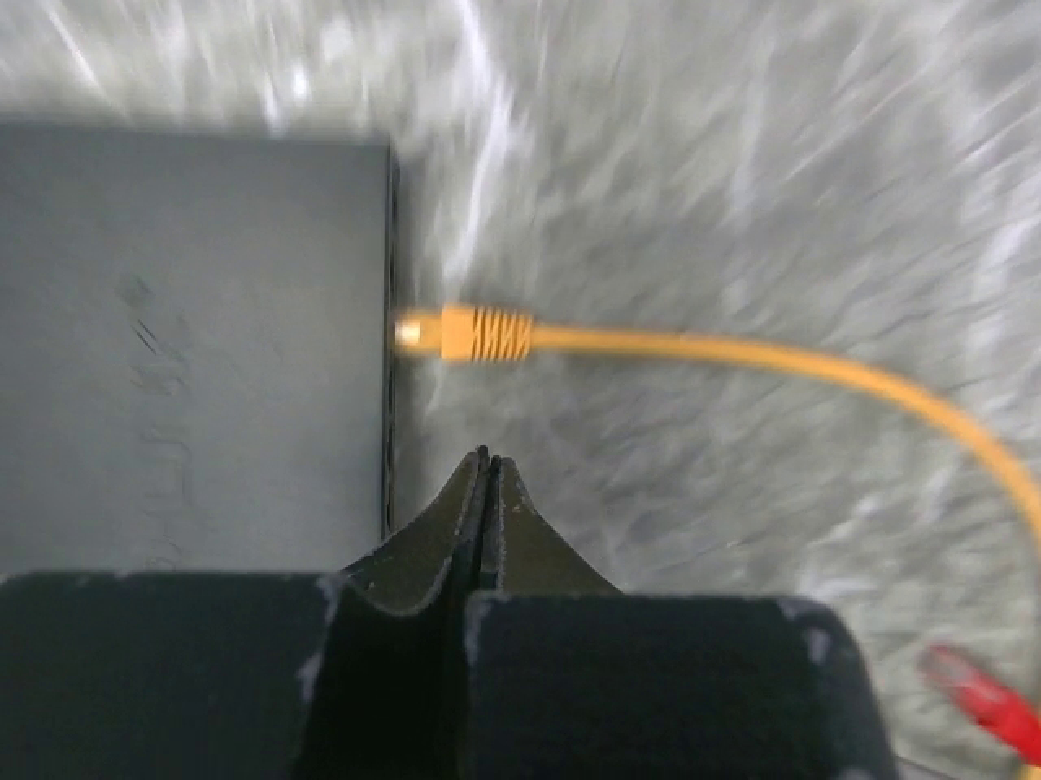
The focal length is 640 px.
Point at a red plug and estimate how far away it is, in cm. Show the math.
Location: (999, 710)
Edges: (973, 720), (1001, 685)
Size in pixels = √((1001 − 973)² + (720 − 685)²) = 45 px
True size ≈ 1.4 cm
Distance = focal length × true size / size in pixels = 640 × 1.4 / 45 = 19.9 cm
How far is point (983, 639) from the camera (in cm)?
19.8
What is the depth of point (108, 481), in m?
0.14
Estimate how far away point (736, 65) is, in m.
0.17
